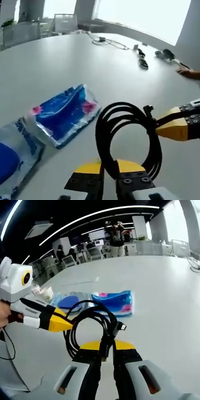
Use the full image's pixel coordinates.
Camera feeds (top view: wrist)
Q: How far does the point at [67, 160] lie from the point of view of this shot, in centimetres?
A: 16.6
Q: Estimate how far from the lens the white table at [55, 63] is. (Unit: centimetres)
A: 41.9
Q: Can you tell me whether the point at [37, 188] or the point at [72, 155] is closer to the camera?
A: point at [37, 188]
Q: Tell me whether the point at [113, 189] is closer to the camera than the point at [128, 20]. Reply YES or NO.
A: YES.
Q: Tell me the distance from the camera to the point at [10, 160]. (Unit: centimetres)
A: 12.9
